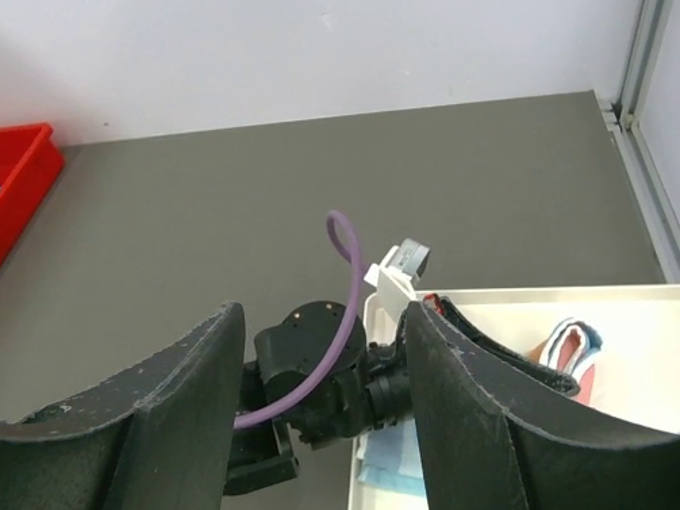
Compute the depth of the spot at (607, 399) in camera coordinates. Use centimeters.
About 48.8 cm.
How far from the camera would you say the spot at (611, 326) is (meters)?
About 0.531 m.
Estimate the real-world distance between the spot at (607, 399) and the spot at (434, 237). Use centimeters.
About 27.0 cm.
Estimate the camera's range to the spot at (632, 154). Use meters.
About 0.734 m.
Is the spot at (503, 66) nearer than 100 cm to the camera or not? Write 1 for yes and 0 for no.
1
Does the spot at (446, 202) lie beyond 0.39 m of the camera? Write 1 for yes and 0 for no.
1
